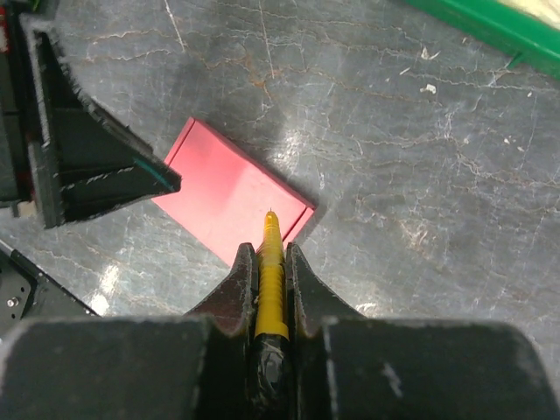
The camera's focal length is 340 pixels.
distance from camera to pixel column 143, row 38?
316 millimetres.
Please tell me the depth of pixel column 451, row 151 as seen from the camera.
250 millimetres.
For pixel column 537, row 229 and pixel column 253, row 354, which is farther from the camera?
Pixel column 537, row 229.
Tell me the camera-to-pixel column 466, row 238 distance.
254 millimetres.
